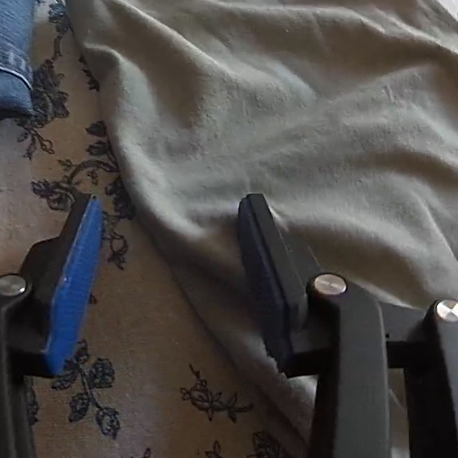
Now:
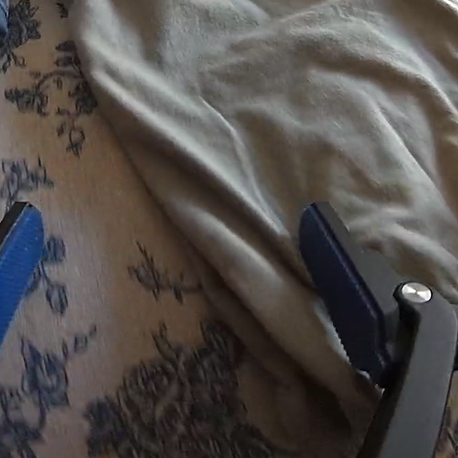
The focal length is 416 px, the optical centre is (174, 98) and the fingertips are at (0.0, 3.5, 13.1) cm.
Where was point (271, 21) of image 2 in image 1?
[320, 103]
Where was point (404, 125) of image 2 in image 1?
[450, 226]
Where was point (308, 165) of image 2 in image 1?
[362, 279]
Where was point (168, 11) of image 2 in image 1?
[214, 96]
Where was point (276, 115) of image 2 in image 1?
[331, 220]
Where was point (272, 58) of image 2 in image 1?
[325, 149]
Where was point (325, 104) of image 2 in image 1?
[378, 206]
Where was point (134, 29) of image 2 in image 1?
[175, 116]
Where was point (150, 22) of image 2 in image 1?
[192, 107]
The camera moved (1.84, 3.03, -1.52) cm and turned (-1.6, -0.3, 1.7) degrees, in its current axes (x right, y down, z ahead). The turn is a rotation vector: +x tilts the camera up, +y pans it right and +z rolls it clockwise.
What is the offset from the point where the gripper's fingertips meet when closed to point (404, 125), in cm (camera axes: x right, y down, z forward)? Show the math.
Same point in image 1: (450, 226)
Lens distortion: too large to triangulate
Depth: about 14.0 cm
Right of the camera: about 8.7 cm
Down from the camera: about 1.0 cm
From the fingertips = (right, down, depth) - fingertips = (8.7, 1.0, 14.0) - (0.0, 3.5, 13.1) = (8.7, -2.5, 0.9) cm
Would the fingertips close on that exact spot? no
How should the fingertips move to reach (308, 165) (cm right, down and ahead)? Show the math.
Same point in image 1: (362, 279)
Lens distortion: too large to triangulate
Depth: about 12.8 cm
Right of the camera: about 4.3 cm
Down from the camera: about 2.2 cm
From the fingertips = (right, down, depth) - fingertips = (4.3, 2.2, 12.8) - (0.0, 3.5, 13.1) = (4.3, -1.3, -0.3) cm
Would the fingertips close on that exact spot? maybe
